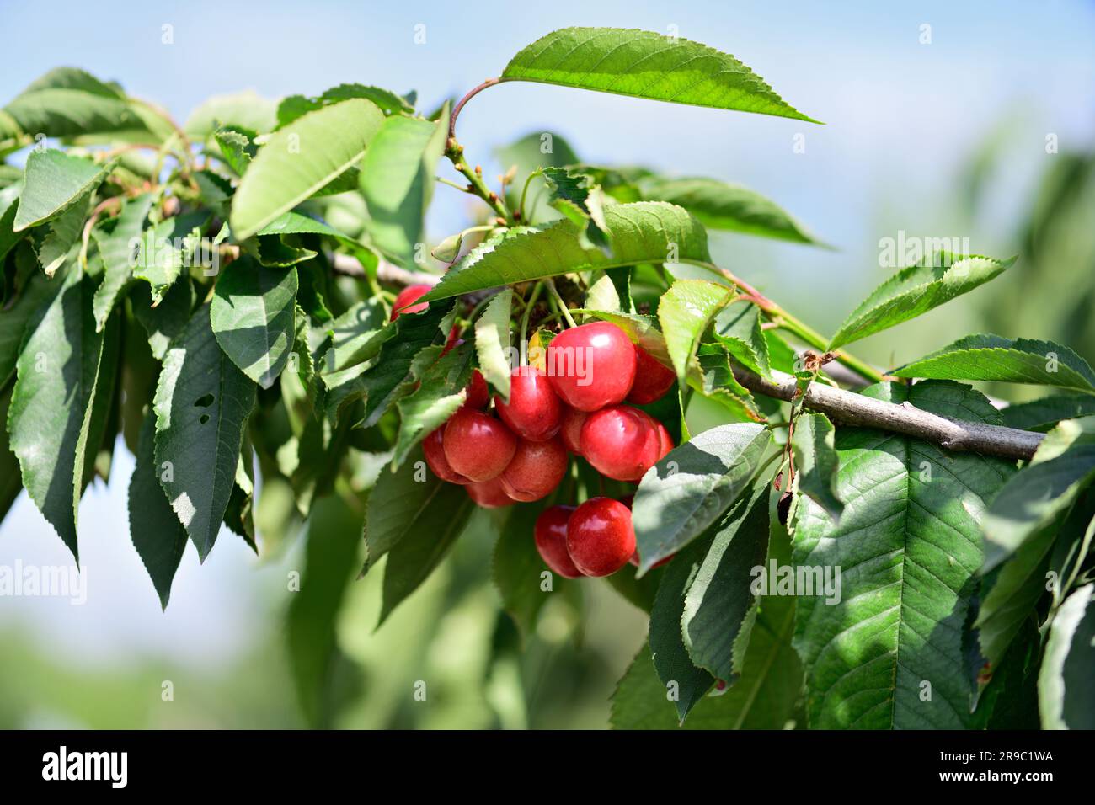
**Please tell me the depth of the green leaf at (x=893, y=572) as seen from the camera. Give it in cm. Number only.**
33.4

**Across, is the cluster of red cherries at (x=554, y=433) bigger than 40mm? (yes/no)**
Yes

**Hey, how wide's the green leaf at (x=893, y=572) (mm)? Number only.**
48

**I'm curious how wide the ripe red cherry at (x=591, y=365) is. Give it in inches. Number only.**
0.9

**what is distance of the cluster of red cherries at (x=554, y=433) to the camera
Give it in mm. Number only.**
355

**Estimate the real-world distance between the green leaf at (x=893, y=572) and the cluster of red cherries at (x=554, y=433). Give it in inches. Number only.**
3.9

